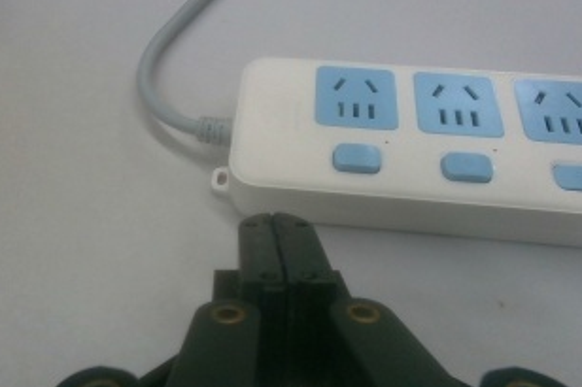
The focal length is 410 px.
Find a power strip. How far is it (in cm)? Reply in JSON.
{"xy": [441, 142], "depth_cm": 16.3}
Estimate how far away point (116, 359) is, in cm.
15.9
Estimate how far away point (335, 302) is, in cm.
7.6
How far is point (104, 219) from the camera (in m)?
0.186
